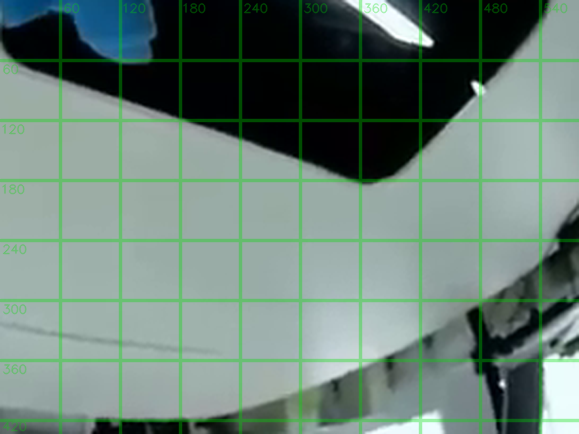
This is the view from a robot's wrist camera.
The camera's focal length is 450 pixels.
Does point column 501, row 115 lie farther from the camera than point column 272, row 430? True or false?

false

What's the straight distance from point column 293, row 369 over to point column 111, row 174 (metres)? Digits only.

0.601

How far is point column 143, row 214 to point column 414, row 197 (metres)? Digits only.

0.188

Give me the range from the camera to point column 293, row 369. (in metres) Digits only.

0.732

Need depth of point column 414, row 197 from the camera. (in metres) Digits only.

0.317

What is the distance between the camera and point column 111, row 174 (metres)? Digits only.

0.208

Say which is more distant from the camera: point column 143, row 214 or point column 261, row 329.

point column 261, row 329

